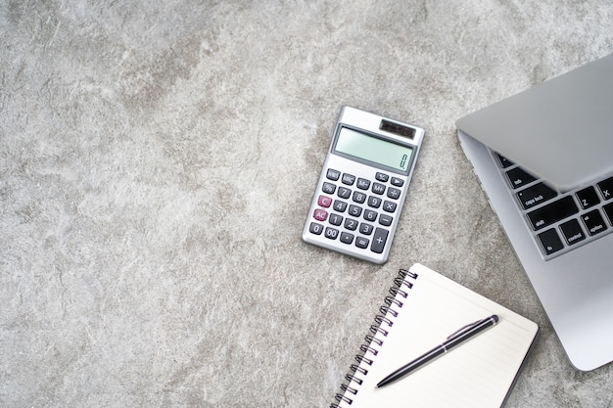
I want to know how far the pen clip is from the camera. 74.7 cm.
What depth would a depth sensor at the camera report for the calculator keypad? 75.5 cm.
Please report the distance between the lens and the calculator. 75.8 cm.
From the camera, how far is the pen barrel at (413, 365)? 74.1 cm.
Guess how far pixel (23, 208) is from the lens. 76.8 cm.
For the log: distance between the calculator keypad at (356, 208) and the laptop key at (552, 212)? 16.3 cm.
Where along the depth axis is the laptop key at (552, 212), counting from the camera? 73.3 cm.
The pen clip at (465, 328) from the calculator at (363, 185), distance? 14.9 cm.
